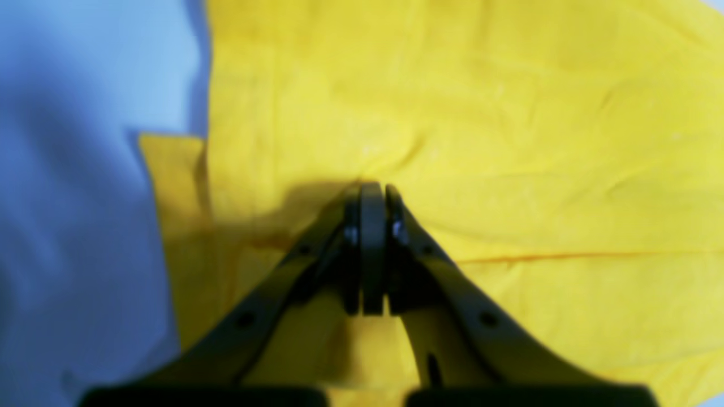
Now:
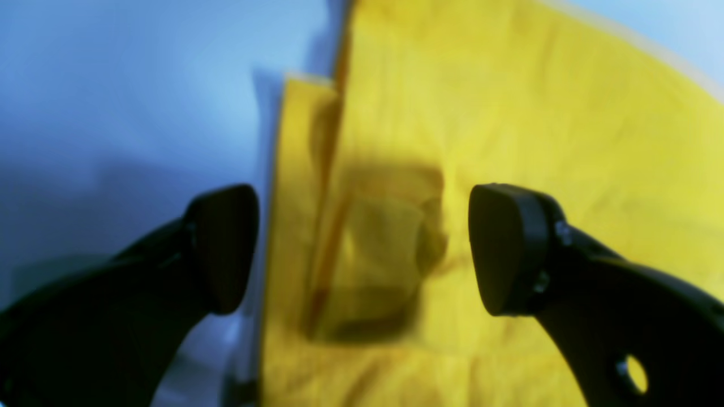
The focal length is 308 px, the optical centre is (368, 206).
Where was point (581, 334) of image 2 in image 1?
on the gripper
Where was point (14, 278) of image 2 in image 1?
out of view
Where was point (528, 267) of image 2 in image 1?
on the gripper
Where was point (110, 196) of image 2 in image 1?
out of view
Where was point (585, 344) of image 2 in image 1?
on the gripper
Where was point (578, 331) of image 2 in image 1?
on the gripper
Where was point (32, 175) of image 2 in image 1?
out of view
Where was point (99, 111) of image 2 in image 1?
out of view
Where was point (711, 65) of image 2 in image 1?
out of view
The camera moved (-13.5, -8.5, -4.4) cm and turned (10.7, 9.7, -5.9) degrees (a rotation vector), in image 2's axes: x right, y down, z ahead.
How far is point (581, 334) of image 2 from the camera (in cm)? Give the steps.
Match in image 1: it moves with the camera, so can't triangulate
Estimated depth ~ 6.6 cm
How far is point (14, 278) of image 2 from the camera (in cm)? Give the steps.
Match in image 1: out of view, so can't triangulate
Estimated depth ~ 11.3 cm
